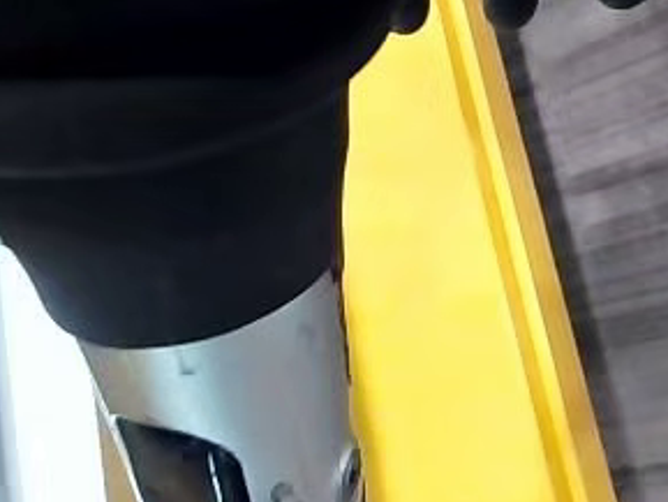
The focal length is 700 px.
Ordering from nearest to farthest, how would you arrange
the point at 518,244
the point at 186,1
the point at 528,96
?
the point at 186,1, the point at 518,244, the point at 528,96

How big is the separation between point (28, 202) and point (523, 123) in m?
0.66

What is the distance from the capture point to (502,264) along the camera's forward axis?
45.7 centimetres

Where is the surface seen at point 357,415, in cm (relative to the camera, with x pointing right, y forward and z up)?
(1.9, 52.4, -11.7)

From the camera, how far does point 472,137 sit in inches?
18.49

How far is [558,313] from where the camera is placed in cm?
46.7

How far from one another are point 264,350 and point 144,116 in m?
0.03

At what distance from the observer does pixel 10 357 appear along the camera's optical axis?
998 mm

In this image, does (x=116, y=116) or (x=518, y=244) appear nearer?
(x=116, y=116)

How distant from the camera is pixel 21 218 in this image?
0.06m

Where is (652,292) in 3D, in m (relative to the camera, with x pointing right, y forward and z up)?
(0.278, 0.596, -0.036)

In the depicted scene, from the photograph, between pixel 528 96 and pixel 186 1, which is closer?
pixel 186 1

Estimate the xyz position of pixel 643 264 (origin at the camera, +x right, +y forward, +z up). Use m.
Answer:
(0.272, 0.600, -0.012)

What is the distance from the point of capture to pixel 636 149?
0.60 meters

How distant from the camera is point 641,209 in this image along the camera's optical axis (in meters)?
0.60

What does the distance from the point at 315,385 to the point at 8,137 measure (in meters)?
0.04

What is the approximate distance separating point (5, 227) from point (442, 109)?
44.5cm

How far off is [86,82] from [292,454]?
0.04m

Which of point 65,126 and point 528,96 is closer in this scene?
point 65,126

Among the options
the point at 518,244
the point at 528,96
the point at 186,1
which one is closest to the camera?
the point at 186,1

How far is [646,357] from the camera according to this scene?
602mm

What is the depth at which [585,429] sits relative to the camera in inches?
17.88

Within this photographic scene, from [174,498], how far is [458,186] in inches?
16.64
